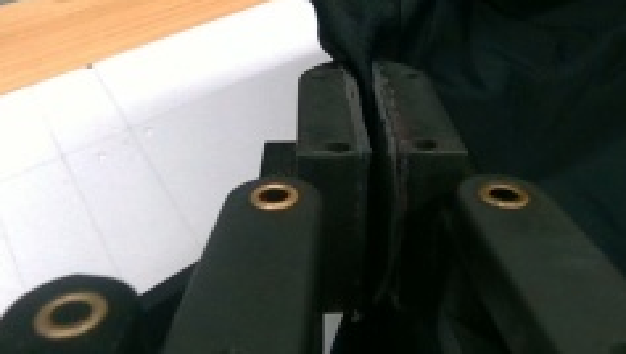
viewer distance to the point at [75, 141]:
25 cm
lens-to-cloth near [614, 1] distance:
17 cm
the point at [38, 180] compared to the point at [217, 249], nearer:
the point at [217, 249]
